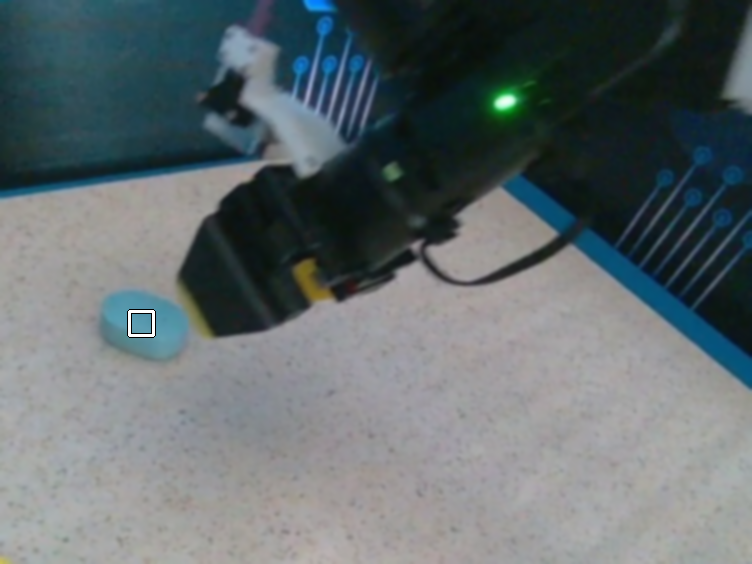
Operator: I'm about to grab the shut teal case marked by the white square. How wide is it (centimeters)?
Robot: 6.0
